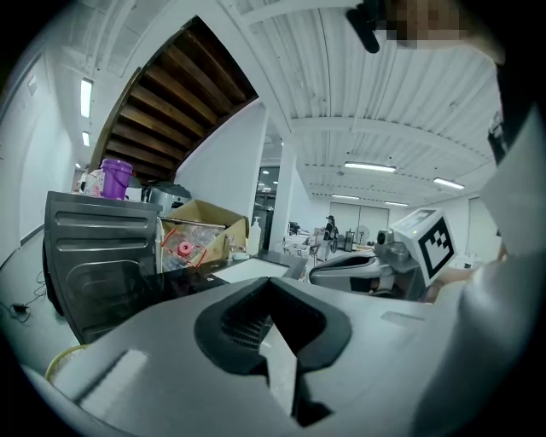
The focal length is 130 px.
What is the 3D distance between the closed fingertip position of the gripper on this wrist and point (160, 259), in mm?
746

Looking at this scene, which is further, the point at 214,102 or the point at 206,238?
the point at 214,102

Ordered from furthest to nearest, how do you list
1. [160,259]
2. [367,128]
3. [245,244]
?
[367,128]
[245,244]
[160,259]

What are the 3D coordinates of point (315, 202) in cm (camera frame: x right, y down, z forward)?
(173.5, -55.8, 496.0)

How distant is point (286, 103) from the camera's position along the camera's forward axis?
5.035ft

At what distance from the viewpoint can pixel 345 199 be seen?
478.1cm

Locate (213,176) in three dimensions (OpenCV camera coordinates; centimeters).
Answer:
(-82.6, -57.8, 170.3)

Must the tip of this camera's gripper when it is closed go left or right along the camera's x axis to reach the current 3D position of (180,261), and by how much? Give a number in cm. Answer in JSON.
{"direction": "left", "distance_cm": 47.1}

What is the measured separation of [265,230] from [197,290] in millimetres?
1859

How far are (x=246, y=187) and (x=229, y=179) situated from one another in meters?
0.309

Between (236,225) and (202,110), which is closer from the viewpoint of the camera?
(236,225)

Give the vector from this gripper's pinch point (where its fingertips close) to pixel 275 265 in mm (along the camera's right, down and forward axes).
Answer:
(16, 287, 745)

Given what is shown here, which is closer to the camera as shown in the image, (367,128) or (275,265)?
(275,265)

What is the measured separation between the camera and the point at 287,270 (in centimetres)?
79.2

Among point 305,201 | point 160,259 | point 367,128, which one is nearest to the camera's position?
point 160,259

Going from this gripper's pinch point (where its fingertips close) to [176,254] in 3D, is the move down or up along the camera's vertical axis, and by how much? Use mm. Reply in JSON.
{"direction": "down", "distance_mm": 138}

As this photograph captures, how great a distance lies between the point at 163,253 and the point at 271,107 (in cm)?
203.3

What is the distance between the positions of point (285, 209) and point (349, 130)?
1739mm

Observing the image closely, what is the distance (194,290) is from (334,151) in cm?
348.5

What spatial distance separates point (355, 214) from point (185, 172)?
5818 millimetres

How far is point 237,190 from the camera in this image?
5.044 ft

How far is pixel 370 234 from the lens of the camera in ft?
15.163

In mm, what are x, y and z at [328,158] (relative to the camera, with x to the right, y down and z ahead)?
(1513, -1571, 3126)

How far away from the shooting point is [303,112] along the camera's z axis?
1777 mm

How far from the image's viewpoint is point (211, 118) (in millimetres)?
1472

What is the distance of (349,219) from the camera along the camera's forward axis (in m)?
4.917

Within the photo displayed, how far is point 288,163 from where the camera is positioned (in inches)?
89.47
